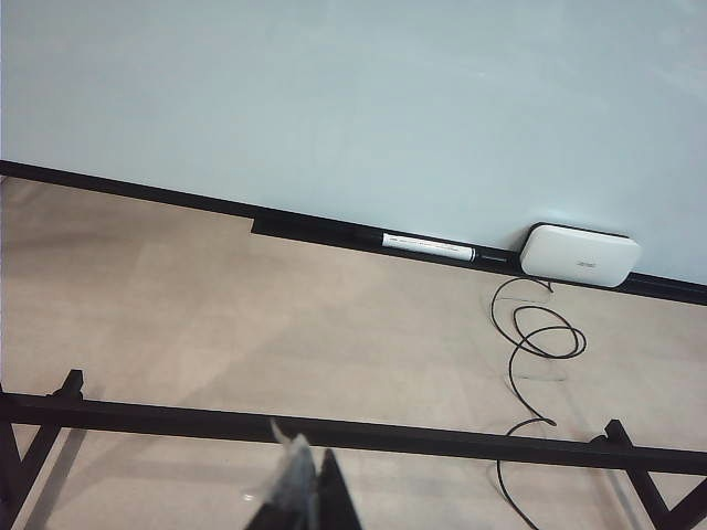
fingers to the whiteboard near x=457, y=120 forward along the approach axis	0.431 m
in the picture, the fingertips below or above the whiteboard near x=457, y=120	Below
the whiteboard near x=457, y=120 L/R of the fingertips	Right
